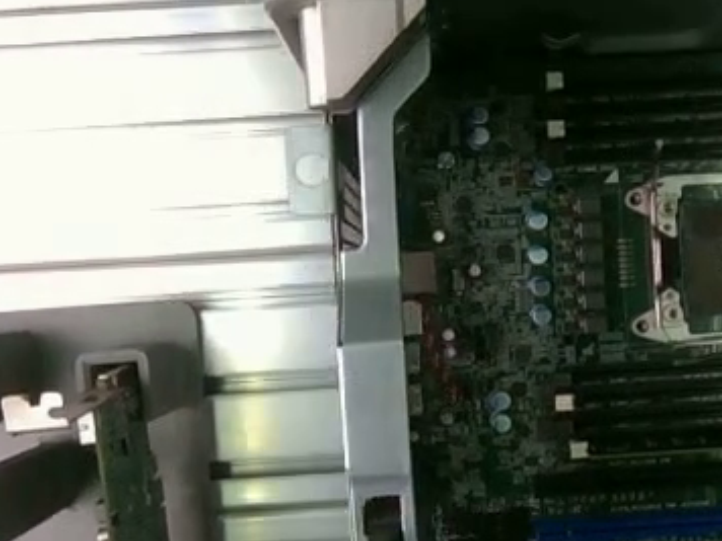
[request] From the camera, how far is the point at (597, 148)?
A. 34 centimetres B. 23 centimetres
[reply] A
[request] What's the range from the camera to the point at (451, 199)?
A. 61 centimetres B. 35 centimetres
[reply] B
[request] The point at (299, 35) and the point at (390, 438): which of them is farther from the lens?
A. the point at (299, 35) B. the point at (390, 438)
[reply] A
[request] Taking 60 centimetres as the threshold, is the point at (80, 404) beyond it from the camera?
A. No B. Yes
[reply] A
[request] distance camera the point at (550, 375)
A. 61 centimetres B. 34 centimetres
[reply] B
